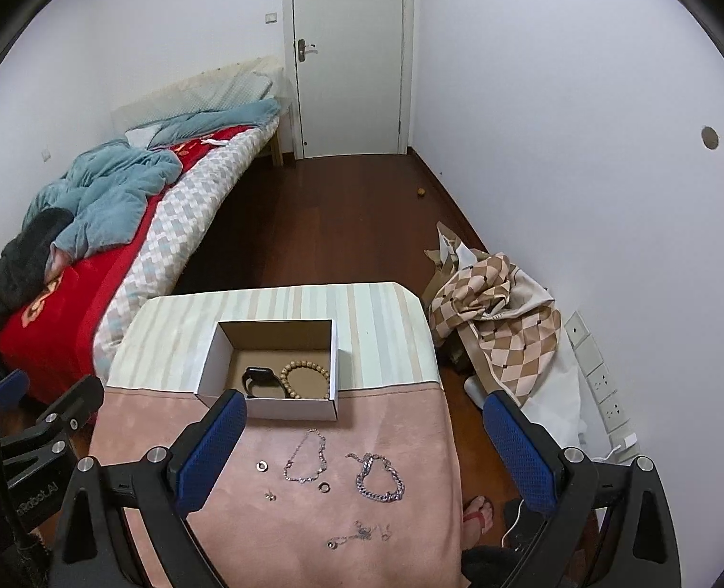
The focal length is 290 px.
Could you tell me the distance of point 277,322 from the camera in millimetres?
393

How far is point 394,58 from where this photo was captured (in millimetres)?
1663

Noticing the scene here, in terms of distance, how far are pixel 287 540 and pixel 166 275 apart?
24.88 inches

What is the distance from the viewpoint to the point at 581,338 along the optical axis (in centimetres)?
64.4

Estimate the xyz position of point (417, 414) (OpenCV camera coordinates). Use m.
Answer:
(0.075, 0.161, 0.367)

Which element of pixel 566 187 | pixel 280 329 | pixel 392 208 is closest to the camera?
pixel 280 329

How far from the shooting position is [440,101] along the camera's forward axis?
1.431 metres

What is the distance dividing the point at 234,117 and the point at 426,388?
6.000 ft

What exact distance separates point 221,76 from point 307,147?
0.953 metres

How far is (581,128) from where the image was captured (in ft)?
1.701

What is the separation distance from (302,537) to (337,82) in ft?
7.983

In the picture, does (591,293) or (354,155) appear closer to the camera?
(591,293)

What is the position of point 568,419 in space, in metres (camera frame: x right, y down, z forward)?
(0.518, 0.304, 0.549)

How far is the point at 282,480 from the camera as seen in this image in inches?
11.86

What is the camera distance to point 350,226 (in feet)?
4.873

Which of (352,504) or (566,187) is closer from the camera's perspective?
(352,504)

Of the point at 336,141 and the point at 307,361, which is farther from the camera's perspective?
the point at 336,141

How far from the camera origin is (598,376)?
561 mm

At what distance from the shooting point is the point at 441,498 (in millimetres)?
285

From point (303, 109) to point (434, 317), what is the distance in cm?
197.4

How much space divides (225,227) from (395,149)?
5.037 feet

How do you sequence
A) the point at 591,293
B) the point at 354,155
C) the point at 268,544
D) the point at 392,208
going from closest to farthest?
1. the point at 268,544
2. the point at 591,293
3. the point at 392,208
4. the point at 354,155

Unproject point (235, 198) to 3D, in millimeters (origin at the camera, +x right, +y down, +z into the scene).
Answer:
(-843, -643, 1762)
